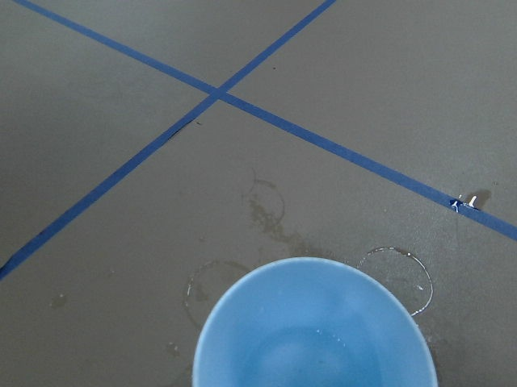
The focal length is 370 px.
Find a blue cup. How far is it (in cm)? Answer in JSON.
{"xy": [302, 322], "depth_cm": 18.1}
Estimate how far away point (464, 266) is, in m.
0.223
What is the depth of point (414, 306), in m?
0.211
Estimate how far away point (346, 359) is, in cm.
18.0
